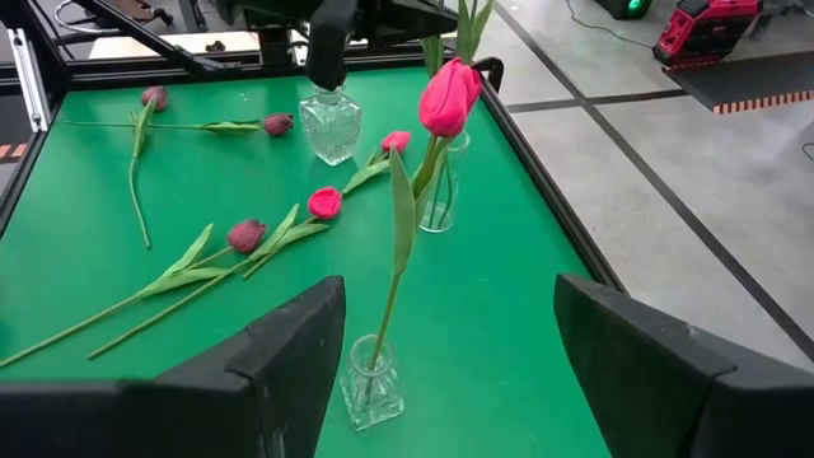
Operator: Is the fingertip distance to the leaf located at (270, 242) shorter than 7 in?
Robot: no
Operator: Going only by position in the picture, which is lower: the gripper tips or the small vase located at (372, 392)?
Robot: the small vase located at (372, 392)
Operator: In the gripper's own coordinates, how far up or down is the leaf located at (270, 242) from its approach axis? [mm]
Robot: down: 143 mm
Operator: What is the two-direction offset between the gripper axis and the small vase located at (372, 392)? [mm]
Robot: left: 42 mm, then down: 225 mm
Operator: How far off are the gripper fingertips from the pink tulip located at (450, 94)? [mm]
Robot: 163 mm
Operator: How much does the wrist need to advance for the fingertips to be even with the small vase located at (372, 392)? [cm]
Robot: 20.9 cm
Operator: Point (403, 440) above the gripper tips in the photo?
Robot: no
